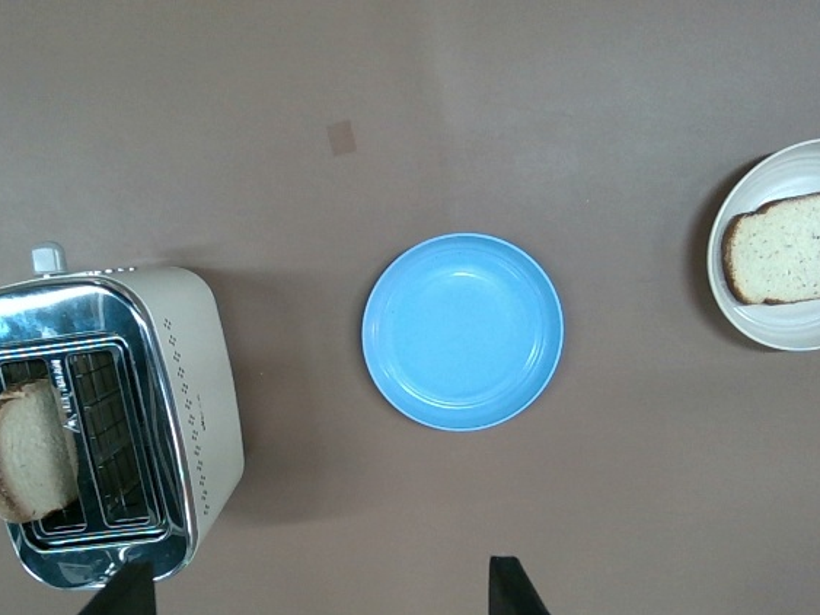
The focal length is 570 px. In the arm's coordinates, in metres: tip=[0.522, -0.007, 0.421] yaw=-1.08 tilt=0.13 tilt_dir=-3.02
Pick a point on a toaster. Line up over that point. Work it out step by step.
Toaster: at (128, 346)
Going straight down, the gripper lands at: (371, 330)
Gap right in the picture ≈ -0.171 m
Gap up in the picture ≈ 0.019 m (as if seen from straight overhead; perspective puts the point's pixel below the landing spot)
Picture right, in the arm's axes = (cos(yaw), sin(yaw)) = (cos(-1.08), sin(-1.08)) = (0.471, -0.882)
Picture up, in the arm's axes = (-sin(yaw), cos(yaw)) = (0.882, 0.471)
Move = gap right × picture right + gap up × picture up = -0.171 × (0.471, -0.882) + 0.019 × (0.882, 0.471) = (-0.064, 0.160) m
New position = tip + move = (0.522, -0.007) + (-0.064, 0.160) = (0.458, 0.153) m
Length of the move = √((-0.064)² + 0.160²) = 0.172 m
Lined up already (within 0.02 m)? 0.172 ≥ 0.02, so no
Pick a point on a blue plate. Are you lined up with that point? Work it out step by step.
Blue plate: at (462, 316)
Going straight down, the gripper lands at: (371, 330)
Gap right in the picture ≈ 0.092 m
Gap up in the picture ≈ 0.011 m
Picture right, in the arm's axes = (cos(yaw), sin(yaw)) = (cos(-1.08), sin(-1.08)) = (0.471, -0.882)
Picture up, in the arm's axes = (-sin(yaw), cos(yaw)) = (0.882, 0.471)
Move = gap right × picture right + gap up × picture up = 0.092 × (0.471, -0.882) + 0.011 × (0.882, 0.471) = (0.053, -0.076) m
New position = tip + move = (0.522, -0.007) + (0.053, -0.076) = (0.575, -0.083) m
Length of the move = √(0.053² + (-0.076)²) = 0.093 m
Lined up (within 0.02 m)? 0.093 ≥ 0.02, so no
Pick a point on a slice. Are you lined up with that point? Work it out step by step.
Slice: at (25, 459)
Going straight down, the gripper lands at: (371, 330)
Gap right in the picture ≈ -0.245 m
Gap up in the picture ≈ -0.060 m
Picture right, in the arm's axes = (cos(yaw), sin(yaw)) = (cos(-1.08), sin(-1.08)) = (0.471, -0.882)
Picture up, in the arm's axes = (-sin(yaw), cos(yaw)) = (0.882, 0.471)
Move = gap right × picture right + gap up × picture up = -0.245 × (0.471, -0.882) + (-0.060) × (0.882, 0.471) = (-0.168, 0.188) m
New position = tip + move = (0.522, -0.007) + (-0.168, 0.188) = (0.354, 0.181) m
Length of the move = √((-0.168)² + 0.188²) = 0.252 m
Lined up (within 0.02 m)? 0.252 ≥ 0.02, so no
